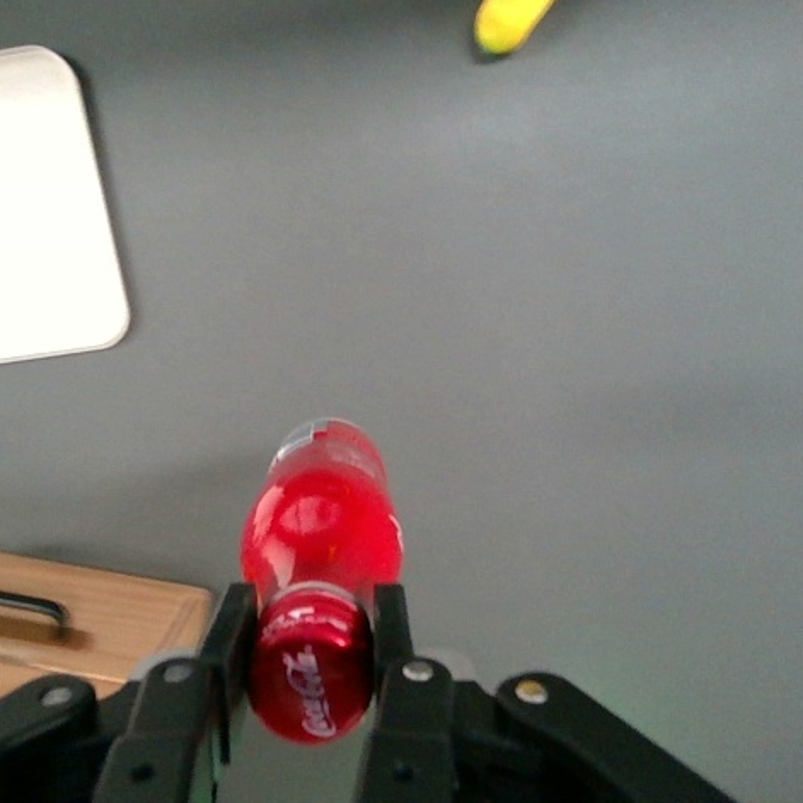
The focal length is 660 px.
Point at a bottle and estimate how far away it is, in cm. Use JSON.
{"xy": [323, 539], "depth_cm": 17.4}
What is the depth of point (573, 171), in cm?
58.7
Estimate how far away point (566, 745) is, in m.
0.088
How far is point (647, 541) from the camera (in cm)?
67.0
